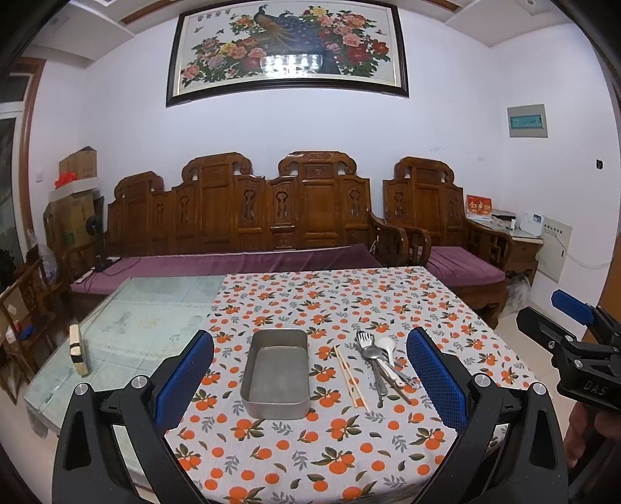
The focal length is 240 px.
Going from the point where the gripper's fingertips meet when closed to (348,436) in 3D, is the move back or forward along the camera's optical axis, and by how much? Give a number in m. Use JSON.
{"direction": "forward", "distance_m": 0.191}

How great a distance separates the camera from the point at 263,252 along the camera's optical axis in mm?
1506

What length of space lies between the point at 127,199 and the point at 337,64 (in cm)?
189.3

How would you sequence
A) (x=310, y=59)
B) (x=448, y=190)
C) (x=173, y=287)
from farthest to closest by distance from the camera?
(x=448, y=190) > (x=310, y=59) > (x=173, y=287)

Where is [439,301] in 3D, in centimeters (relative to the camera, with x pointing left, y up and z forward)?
(-43.8, -12.7, 71.3)

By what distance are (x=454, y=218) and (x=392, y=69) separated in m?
1.243

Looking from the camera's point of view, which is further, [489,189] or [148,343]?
[489,189]

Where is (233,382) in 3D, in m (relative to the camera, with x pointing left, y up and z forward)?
(0.161, -0.248, 0.438)

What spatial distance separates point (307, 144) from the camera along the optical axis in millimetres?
1466

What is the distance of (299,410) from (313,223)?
1.307 meters

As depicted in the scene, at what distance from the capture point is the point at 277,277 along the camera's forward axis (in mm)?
909

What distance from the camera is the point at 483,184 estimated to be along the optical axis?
155.0 centimetres

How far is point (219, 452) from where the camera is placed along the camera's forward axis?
28.1cm

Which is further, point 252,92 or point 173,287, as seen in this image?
point 252,92

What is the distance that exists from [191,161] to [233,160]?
0.316m

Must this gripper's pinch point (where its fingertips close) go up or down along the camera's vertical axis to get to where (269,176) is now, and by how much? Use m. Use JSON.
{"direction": "up", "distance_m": 0.629}

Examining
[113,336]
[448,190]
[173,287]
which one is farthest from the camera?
[448,190]

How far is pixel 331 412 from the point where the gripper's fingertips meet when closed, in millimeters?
341

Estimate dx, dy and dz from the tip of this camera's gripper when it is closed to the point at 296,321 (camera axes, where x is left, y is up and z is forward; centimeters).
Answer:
(3.7, -12.4, 51.4)

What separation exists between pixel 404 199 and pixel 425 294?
1.019 meters

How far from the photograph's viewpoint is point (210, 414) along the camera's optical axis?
13.96 inches

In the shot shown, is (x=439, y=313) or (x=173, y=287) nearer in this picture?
(x=439, y=313)

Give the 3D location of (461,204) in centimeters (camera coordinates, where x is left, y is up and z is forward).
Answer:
(-118.8, 46.6, 156.1)

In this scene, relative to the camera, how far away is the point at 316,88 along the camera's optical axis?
1323 millimetres

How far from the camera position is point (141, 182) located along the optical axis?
4.679 ft

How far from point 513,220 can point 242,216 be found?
2.097 m

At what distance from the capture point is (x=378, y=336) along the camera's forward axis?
0.576 meters
